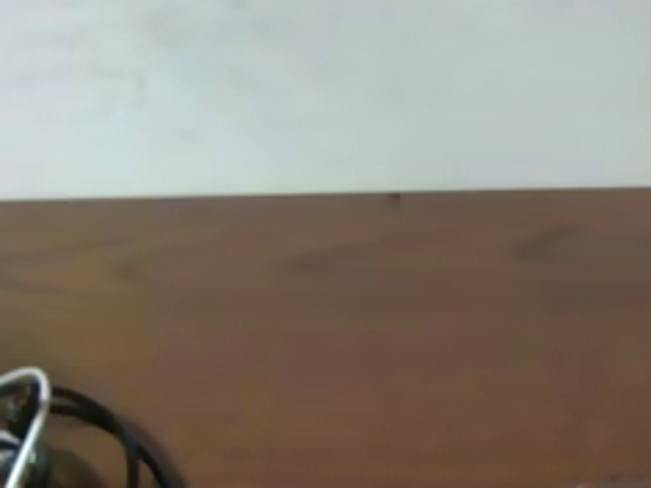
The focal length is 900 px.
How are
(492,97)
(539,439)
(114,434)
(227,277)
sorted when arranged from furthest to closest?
1. (492,97)
2. (227,277)
3. (114,434)
4. (539,439)

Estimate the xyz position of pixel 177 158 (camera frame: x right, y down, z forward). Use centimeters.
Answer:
(-9.5, -5.6, 64.9)

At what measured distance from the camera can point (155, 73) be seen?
62.5cm

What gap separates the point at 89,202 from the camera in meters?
0.670

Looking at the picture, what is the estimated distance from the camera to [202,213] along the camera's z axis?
2.068 feet

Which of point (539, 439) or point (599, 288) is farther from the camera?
point (599, 288)

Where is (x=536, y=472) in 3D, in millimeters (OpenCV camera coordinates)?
(86, 94, 352)

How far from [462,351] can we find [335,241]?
0.155 metres

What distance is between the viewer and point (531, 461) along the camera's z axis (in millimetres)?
360

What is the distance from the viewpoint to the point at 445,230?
568mm

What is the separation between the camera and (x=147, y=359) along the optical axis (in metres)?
0.474

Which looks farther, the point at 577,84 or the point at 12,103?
the point at 12,103

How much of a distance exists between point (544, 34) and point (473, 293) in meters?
0.184

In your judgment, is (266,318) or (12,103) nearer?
(266,318)

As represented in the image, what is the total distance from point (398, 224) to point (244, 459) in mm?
235

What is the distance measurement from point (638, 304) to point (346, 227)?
0.203 meters

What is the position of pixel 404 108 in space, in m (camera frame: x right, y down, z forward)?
(0.054, -0.088, 0.603)

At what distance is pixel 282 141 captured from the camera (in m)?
0.629

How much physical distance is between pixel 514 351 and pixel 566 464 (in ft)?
0.292

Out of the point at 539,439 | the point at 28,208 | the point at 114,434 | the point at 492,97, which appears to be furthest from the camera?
the point at 28,208

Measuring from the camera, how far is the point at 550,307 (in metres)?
0.469

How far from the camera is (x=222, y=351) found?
47.0 cm

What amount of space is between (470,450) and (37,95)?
16.23 inches
